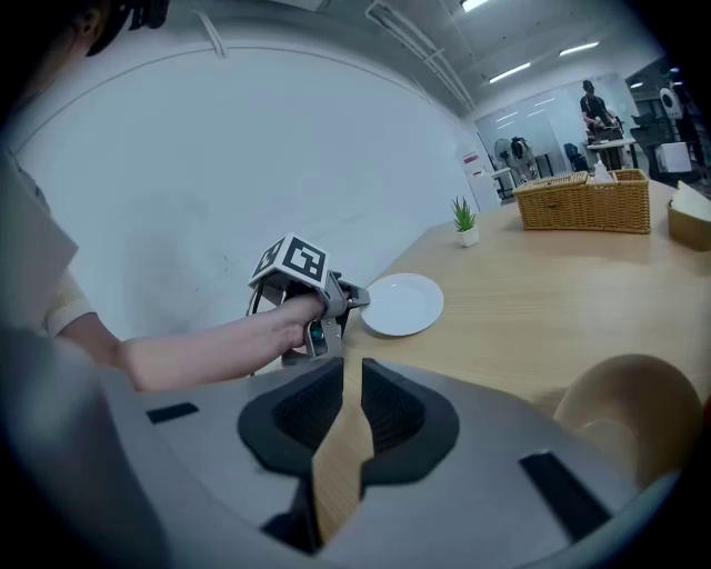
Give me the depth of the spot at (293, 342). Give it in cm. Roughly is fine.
~19 centimeters
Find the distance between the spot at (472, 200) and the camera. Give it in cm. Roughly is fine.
~175 centimeters
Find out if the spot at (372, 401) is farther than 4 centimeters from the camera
Yes
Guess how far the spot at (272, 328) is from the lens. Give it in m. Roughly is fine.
~0.17 meters
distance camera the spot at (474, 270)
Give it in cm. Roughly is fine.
~30 centimeters
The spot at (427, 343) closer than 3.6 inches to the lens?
No
